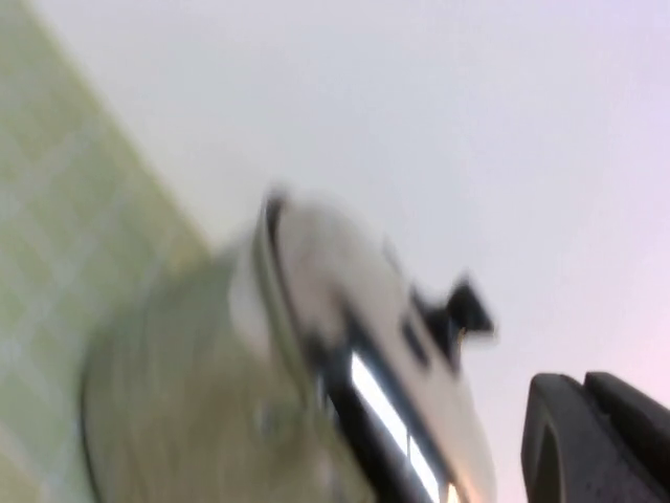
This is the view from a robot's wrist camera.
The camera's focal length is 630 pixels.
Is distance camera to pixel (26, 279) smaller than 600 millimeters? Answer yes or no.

Yes.

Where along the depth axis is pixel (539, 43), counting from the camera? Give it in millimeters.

498 millimeters.

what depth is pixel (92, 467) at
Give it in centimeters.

34 centimeters.

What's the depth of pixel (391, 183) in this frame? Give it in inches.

22 inches.

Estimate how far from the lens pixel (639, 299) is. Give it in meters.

0.58 meters.

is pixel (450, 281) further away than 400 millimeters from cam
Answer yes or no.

Yes.

